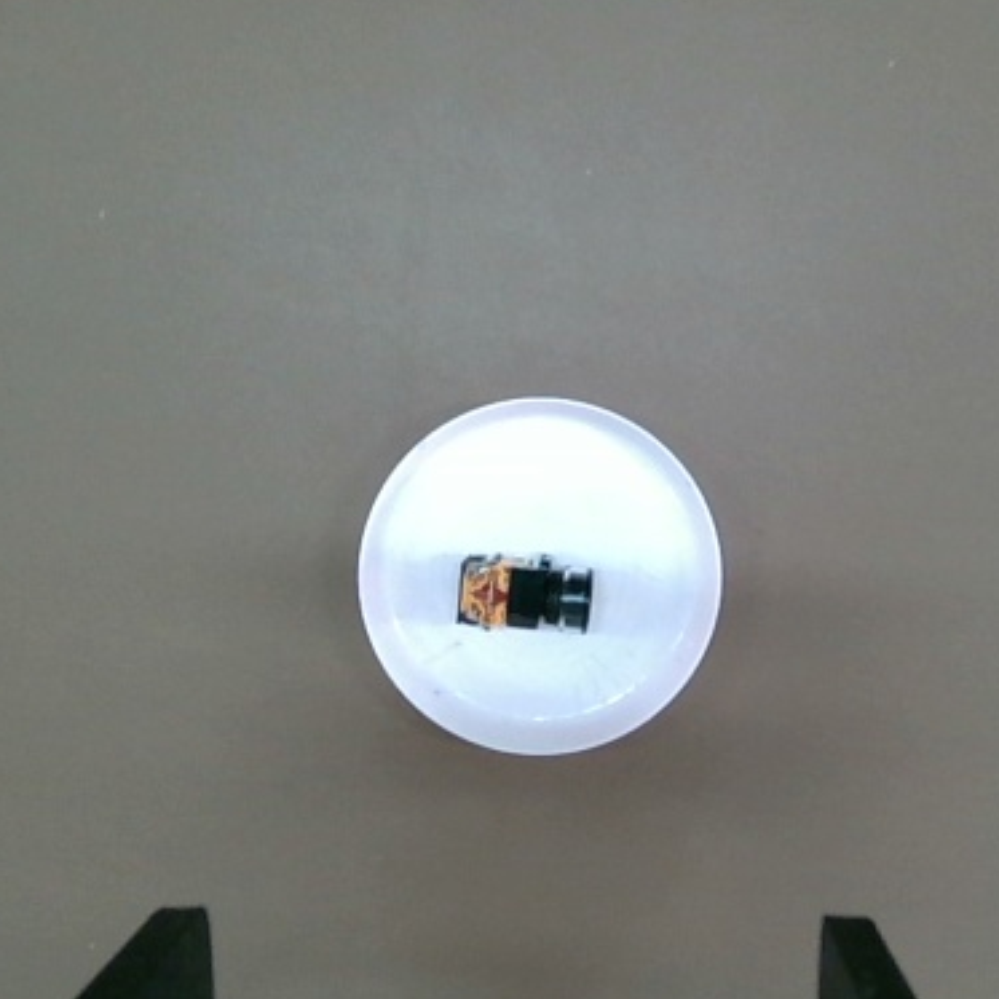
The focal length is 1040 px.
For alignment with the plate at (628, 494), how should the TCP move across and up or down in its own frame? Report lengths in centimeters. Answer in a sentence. To center the plate at (628, 494) on the tool axis, the gripper moves 3.2 cm right and 5.2 cm up.
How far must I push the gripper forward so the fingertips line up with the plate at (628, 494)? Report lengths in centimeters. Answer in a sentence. The gripper's remaining advance to be level with the plate at (628, 494) is 38.2 cm.
